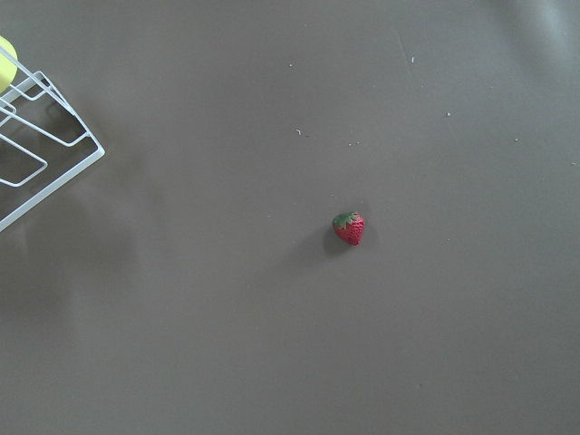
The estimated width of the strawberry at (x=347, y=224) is 0.03m.
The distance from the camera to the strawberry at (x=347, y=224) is 0.44m.
